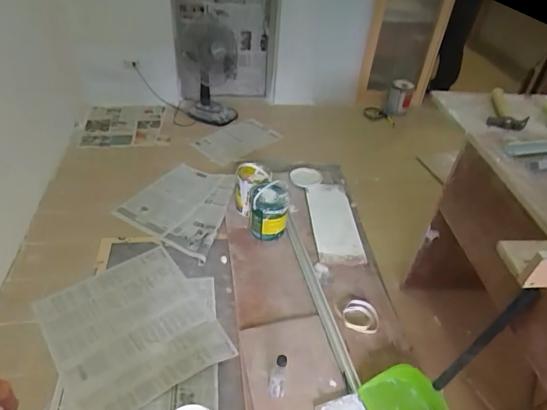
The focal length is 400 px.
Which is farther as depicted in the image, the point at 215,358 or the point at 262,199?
the point at 262,199

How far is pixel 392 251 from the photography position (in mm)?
2040

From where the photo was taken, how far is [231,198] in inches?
83.24

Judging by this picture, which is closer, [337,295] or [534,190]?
[534,190]

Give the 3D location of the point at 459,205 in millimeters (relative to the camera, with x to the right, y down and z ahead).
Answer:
(653, 3, 1395)

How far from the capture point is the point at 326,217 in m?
2.07

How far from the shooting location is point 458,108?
1449 mm

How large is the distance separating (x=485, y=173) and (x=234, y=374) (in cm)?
107.3

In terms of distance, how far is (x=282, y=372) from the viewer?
1.37 m

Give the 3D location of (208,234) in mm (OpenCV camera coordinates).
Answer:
(-313, 141, 1920)

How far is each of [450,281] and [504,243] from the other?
3.333ft

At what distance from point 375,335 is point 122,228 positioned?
4.220ft

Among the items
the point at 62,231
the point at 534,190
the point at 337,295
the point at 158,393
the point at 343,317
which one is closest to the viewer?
the point at 534,190

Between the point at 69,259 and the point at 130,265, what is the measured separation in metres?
0.28

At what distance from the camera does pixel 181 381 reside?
4.512 ft

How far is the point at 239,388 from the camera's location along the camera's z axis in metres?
1.36

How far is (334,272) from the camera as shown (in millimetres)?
1861

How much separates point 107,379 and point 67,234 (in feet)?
2.72

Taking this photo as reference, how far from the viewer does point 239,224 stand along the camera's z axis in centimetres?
204.8

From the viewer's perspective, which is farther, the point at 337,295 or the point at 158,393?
the point at 337,295

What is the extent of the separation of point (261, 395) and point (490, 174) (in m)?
1.03

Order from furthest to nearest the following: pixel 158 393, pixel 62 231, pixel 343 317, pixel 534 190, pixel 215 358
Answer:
pixel 62 231, pixel 343 317, pixel 215 358, pixel 158 393, pixel 534 190

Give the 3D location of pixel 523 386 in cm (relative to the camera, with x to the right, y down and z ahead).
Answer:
(85.1, 62.0, 135.3)
